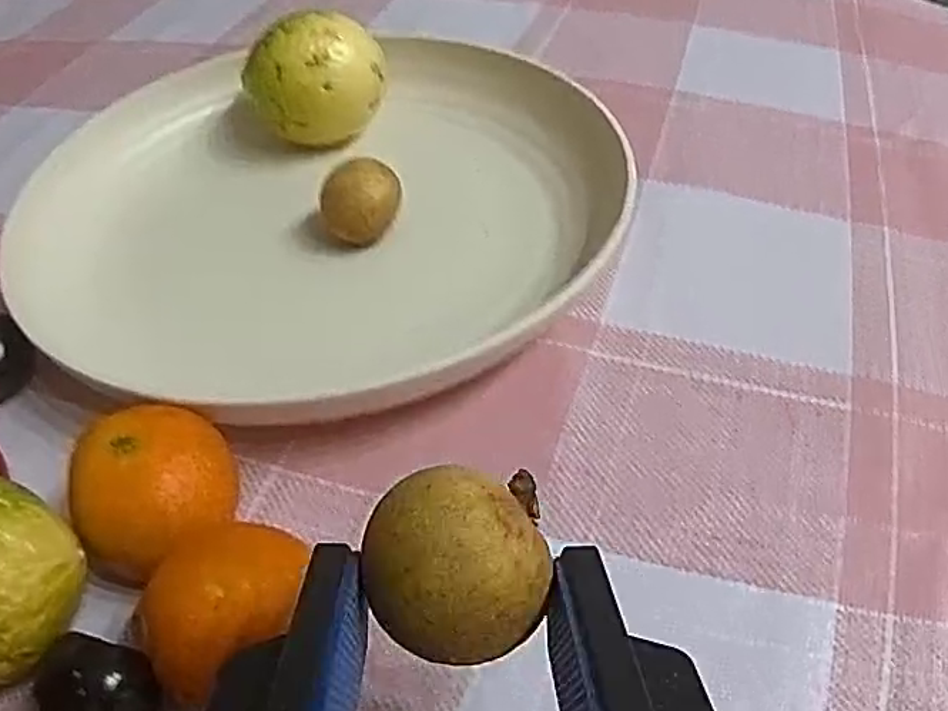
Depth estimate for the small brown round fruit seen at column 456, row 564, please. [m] About 0.10 metres from the camera.
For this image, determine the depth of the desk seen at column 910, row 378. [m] It's about 0.21 metres away.
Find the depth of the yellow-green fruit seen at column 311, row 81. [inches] 11 inches or so.
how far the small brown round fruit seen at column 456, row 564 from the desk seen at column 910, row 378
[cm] Close to 17 centimetres.
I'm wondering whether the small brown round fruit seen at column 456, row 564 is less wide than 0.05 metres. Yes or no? Yes
